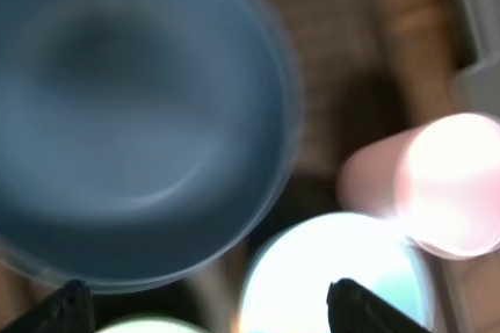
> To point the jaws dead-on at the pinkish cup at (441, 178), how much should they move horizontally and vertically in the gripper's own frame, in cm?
The sideways and vertical offset from the gripper's axis to the pinkish cup at (441, 178) is 14.3 cm right and 3.5 cm down.
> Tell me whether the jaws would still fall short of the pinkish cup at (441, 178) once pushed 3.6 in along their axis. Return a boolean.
true
